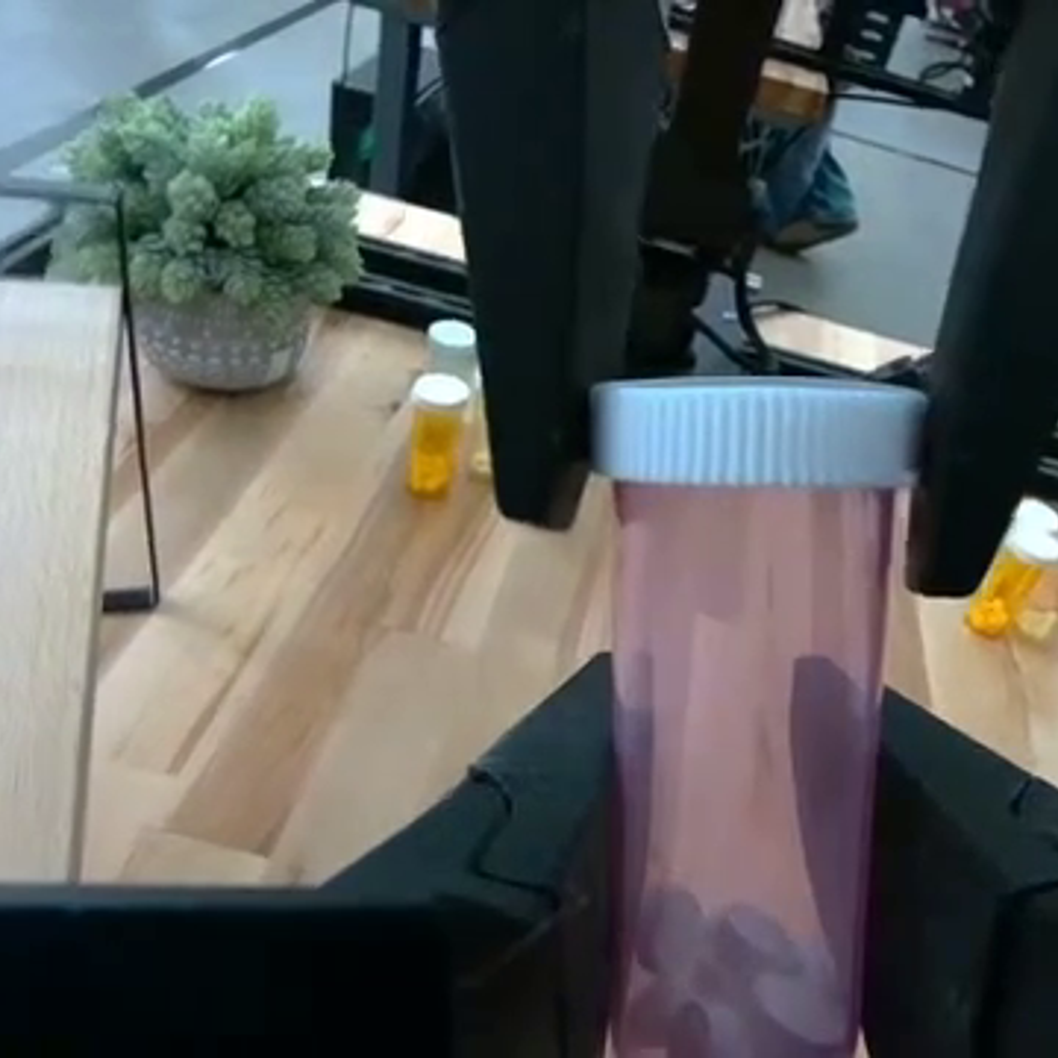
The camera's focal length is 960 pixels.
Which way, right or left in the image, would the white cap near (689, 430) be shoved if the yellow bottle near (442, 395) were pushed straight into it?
right
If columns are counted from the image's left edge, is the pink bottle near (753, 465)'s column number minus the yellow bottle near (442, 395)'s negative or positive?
positive
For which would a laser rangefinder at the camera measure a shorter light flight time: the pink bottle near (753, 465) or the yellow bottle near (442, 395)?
the pink bottle
